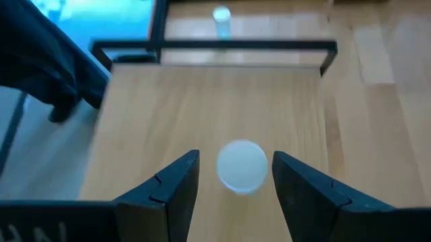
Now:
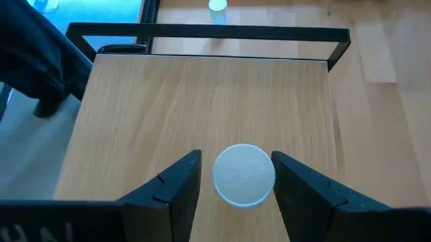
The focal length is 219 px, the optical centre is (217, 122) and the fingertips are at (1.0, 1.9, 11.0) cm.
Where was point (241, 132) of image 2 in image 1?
[241, 132]
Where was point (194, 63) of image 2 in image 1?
[201, 72]
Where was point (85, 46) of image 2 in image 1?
[104, 58]
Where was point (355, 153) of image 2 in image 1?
[353, 153]
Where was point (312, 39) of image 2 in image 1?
[305, 49]
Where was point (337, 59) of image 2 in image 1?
[326, 67]
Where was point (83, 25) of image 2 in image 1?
[106, 42]
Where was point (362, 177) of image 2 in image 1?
[361, 175]
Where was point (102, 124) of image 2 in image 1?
[120, 128]
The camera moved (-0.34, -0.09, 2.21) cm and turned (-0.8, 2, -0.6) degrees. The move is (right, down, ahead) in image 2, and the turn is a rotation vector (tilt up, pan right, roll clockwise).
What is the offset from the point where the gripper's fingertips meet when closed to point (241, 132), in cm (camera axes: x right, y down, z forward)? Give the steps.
Match in image 1: (241, 132)
Lens distortion: small
Corrected for the turn = (241, 132) rotated by (0.8, -2, 0.6) degrees = (233, 129)
Parallax in x = 233 - 241 = -8 px, too small to triangulate
Depth ≈ 16.8 cm
Right of the camera = (x - centre x) * depth / focal length = (241 - 217) * 16.8 / 219 = 1.8 cm
Down from the camera = (y - centre y) * depth / focal length = (132 - 122) * 16.8 / 219 = 0.8 cm
Offset = (right, down, depth) - fingertips = (1.8, 0.8, 16.8) - (1.0, 1.9, 11.0) = (0.8, -1.1, 5.8) cm
If I closed now, would that point be between the fingertips? no
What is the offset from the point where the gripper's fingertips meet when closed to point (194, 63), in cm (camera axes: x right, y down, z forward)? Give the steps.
Match in image 1: (201, 72)
Lens distortion: small
Corrected for the turn = (201, 72) rotated by (0.8, -2, 0.6) degrees = (194, 68)
Parallax in y = 68 - 63 = 5 px, too small to triangulate
Depth ≈ 19.0 cm
Right of the camera = (x - centre x) * depth / focal length = (194 - 217) * 19.0 / 219 = -2.0 cm
Down from the camera = (y - centre y) * depth / focal length = (63 - 122) * 19.0 / 219 = -5.1 cm
Offset = (right, down, depth) - fingertips = (-2.0, -5.1, 19.0) - (1.0, 1.9, 11.0) = (-3.0, -7.0, 8.0) cm
If I closed now, would that point be between the fingertips? no
